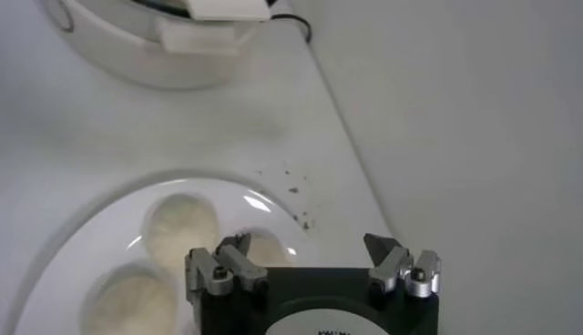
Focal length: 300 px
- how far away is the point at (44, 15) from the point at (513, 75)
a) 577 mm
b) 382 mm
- a)
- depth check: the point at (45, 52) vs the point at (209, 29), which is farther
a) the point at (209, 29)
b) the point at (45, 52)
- b)
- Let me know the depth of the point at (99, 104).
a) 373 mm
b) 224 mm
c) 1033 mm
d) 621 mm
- a)
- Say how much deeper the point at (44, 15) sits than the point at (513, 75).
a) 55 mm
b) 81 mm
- a)
